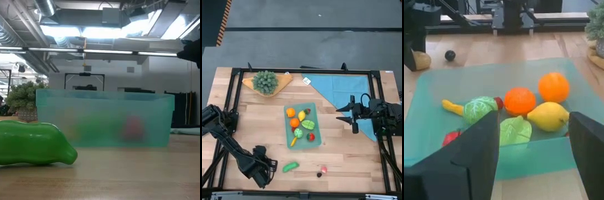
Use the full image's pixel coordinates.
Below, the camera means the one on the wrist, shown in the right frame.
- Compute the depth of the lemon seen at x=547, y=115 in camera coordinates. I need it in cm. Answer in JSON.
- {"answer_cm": 32.3}
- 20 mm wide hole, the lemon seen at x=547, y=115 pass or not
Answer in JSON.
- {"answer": false}
